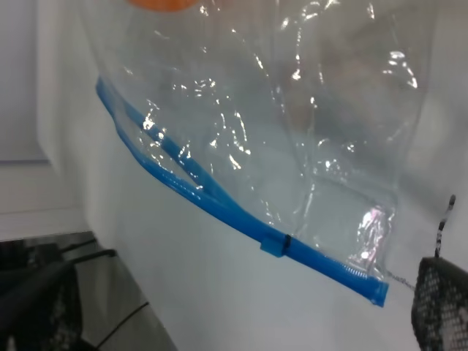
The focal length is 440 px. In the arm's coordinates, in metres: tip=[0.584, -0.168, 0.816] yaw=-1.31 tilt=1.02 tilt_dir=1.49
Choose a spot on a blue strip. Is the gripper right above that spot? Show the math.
Blue strip: at (349, 278)
Going straight down, the gripper lands: right of the image
Error right in the image ≈ -0.057 m
Error up in the image ≈ -0.031 m
Image right, in the arm's axes = (cos(yaw), sin(yaw)) = (cos(-1.31), sin(-1.31)) = (0.258, -0.966)
Image up, in the arm's axes = (-sin(yaw), cos(yaw)) = (0.966, 0.258)
Move = error right × image right + error up × image up = -0.057 × (0.258, -0.966) + (-0.031) × (0.966, 0.258) = (-0.045, 0.047) m
New position = tip + move = (0.584, -0.168) + (-0.045, 0.047) = (0.539, -0.121) m
Distance to move = √((-0.045)² + 0.047²) = 0.065 m
Lined up (within 0.02 m)? 0.065 ≥ 0.02, so no
